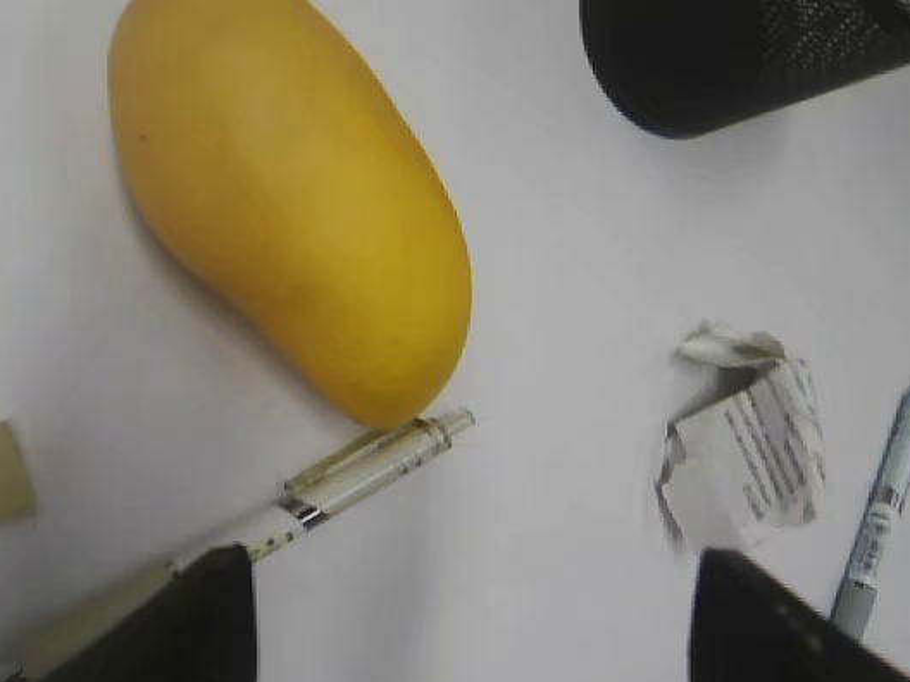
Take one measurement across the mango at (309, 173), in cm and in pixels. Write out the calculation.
Actual span ≈ 6.3 cm
Opposite edges: (202, 281), (388, 95)
Apparent span = √((388 − 202)² + (281 − 95)²) = 263 px
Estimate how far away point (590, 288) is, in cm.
28.6
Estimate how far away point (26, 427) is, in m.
0.207
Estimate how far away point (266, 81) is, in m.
0.181
